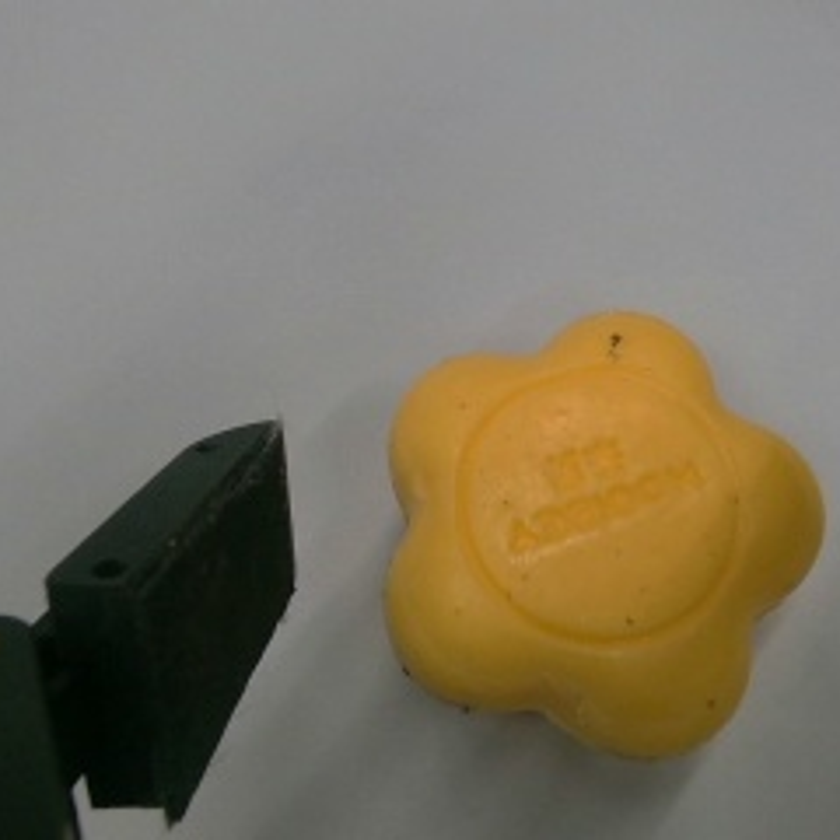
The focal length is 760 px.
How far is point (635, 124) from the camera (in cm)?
17.1
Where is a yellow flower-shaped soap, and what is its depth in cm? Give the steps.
Pixel: (603, 537)
Edges: (389, 461), (794, 583)
Apparent size = √((794 - 389)² + (583 - 461)²) = 423 px
Actual size ≈ 6.0 cm
Depth = focal length × actual size / apparent size = 760 × 6.0 / 423 = 10.8 cm
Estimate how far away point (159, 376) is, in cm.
14.7
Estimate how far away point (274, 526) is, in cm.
9.1
